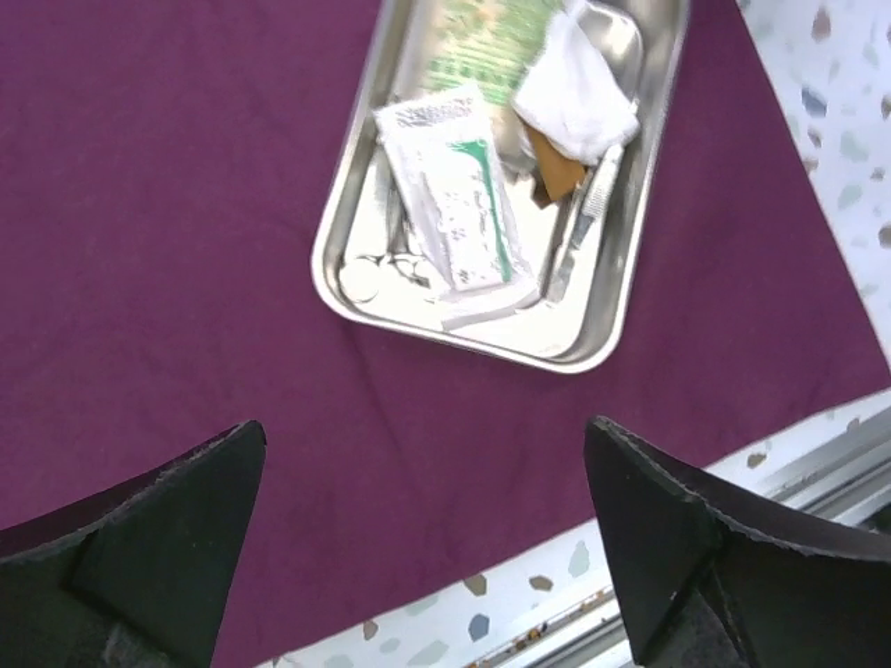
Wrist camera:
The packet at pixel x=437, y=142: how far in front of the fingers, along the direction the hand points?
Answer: Approximately 7.6 in.
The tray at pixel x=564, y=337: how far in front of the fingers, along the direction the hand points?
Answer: Approximately 5.2 in.
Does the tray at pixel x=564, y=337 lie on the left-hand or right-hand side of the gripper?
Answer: Should be right.
